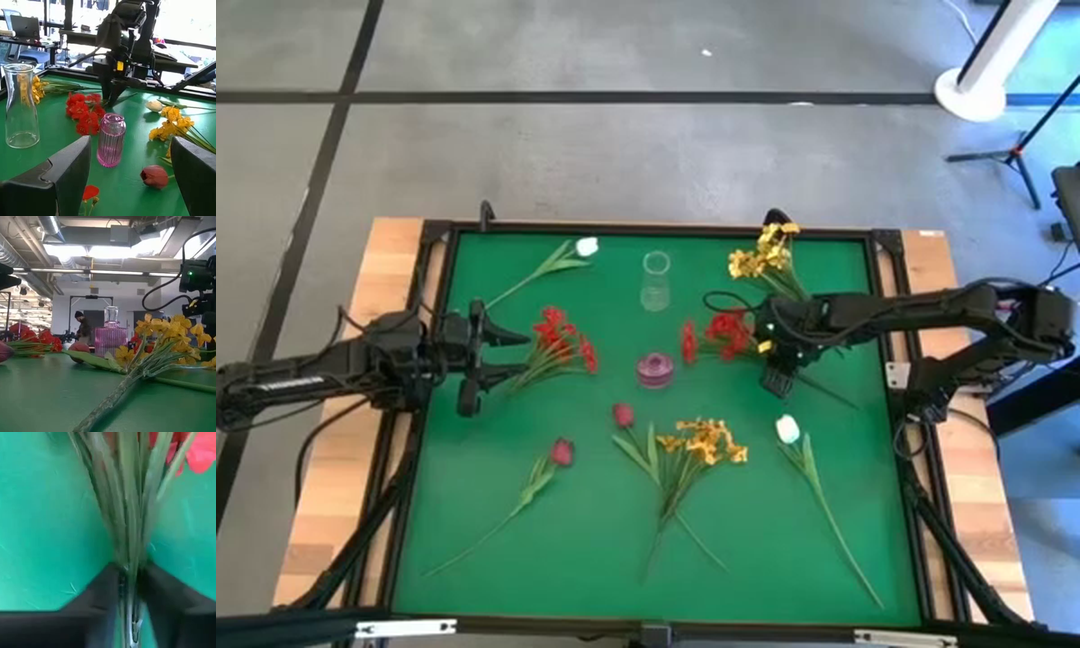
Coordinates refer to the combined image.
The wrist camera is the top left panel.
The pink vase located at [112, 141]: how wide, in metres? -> About 0.042 metres.
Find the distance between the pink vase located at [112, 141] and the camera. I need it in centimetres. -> About 30.4 centimetres.
